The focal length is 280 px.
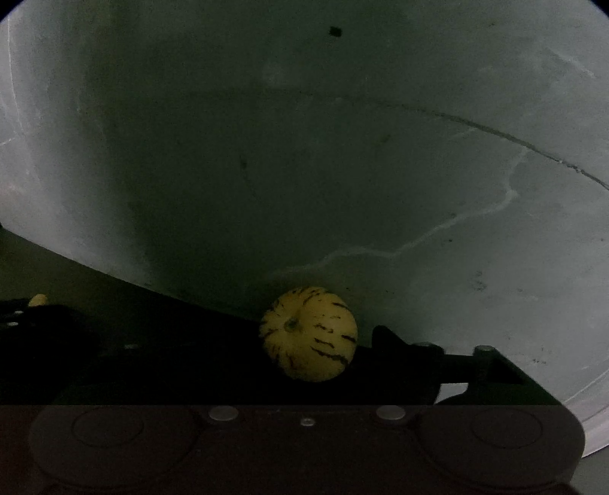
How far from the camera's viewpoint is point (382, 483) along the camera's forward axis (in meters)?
0.036

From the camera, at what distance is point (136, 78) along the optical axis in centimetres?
9.7

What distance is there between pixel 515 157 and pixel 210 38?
130 millimetres

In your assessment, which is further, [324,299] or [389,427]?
[324,299]

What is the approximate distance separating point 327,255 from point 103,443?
0.410ft

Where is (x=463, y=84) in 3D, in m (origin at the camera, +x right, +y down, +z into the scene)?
(0.055, -0.062, 0.075)

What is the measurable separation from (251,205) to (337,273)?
0.187ft

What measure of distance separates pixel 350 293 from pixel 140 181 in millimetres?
138

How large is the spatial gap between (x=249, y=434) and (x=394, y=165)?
0.102 meters

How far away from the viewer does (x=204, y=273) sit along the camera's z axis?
0.586ft

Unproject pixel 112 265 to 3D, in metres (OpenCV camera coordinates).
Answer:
(-0.173, 0.004, 0.207)

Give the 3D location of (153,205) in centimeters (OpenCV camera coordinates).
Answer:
(-9.2, -3.3, 15.0)

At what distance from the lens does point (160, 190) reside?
0.141 metres

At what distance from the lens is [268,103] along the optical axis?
99 mm

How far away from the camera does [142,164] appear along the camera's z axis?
0.430ft

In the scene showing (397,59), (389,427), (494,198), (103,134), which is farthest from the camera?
(103,134)

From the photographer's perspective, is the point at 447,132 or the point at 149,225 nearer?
the point at 447,132

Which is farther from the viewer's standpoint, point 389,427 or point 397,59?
point 397,59

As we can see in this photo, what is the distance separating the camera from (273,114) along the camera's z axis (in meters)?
0.102

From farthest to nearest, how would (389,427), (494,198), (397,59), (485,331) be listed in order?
(485,331)
(494,198)
(397,59)
(389,427)

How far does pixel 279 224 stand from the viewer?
0.138m

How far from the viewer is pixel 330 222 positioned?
0.130 metres
